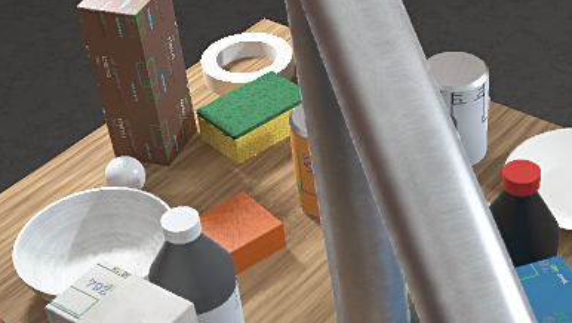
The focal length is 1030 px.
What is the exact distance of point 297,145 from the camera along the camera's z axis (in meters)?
1.03

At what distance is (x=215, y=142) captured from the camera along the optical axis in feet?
3.88

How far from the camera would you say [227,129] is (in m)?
1.15

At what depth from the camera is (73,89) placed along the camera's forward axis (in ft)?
9.42

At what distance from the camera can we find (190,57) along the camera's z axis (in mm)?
2950

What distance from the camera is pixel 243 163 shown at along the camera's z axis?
1.16 metres

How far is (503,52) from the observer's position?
2.82m

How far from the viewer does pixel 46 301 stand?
102.0cm

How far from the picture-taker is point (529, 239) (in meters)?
0.80
